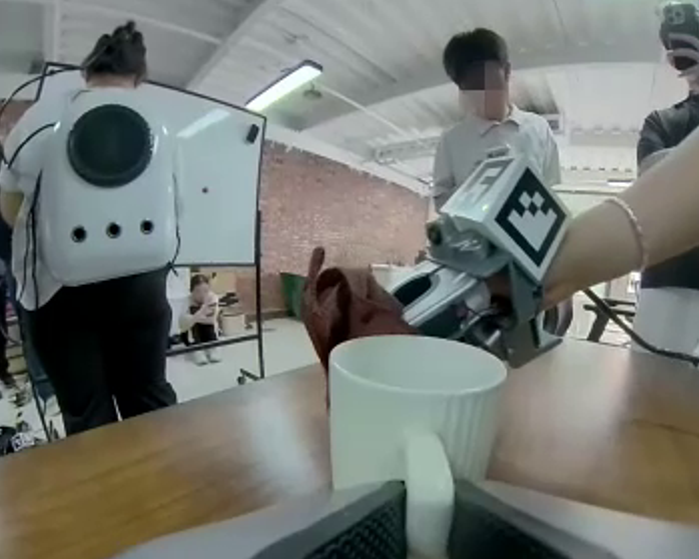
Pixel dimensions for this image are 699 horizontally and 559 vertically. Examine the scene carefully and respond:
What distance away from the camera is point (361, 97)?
133.83 inches

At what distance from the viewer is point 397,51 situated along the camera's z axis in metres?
2.572

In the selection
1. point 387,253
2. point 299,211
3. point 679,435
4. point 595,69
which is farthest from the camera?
point 387,253

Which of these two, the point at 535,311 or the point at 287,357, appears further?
the point at 287,357

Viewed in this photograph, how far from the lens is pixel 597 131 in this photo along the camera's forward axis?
289.9cm

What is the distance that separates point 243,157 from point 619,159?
4743 millimetres

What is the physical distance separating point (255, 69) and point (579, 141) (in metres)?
3.908

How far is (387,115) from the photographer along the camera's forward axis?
12.342 feet

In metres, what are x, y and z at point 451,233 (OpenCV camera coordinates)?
(0.080, -0.039, 0.234)

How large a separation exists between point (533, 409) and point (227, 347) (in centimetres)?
300.4

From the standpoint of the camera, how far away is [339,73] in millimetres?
3035

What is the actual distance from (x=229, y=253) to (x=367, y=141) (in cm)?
358.0

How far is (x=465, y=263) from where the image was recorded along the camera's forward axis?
0.694 feet

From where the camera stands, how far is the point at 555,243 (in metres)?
0.189

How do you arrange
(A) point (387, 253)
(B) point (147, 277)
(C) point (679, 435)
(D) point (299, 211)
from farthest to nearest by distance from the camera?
(A) point (387, 253) > (D) point (299, 211) > (B) point (147, 277) > (C) point (679, 435)

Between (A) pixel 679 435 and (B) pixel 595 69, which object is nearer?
(A) pixel 679 435

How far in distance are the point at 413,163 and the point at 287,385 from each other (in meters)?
5.083

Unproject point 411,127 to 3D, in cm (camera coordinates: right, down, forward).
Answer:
(78.1, -213.7, 401.0)

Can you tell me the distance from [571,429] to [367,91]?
3.888 m

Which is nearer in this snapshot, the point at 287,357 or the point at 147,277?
the point at 147,277

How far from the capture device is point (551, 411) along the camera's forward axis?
27.1 centimetres

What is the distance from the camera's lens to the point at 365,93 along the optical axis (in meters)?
3.363

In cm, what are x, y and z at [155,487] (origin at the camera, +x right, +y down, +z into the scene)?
(-14.4, 13.6, 17.1)
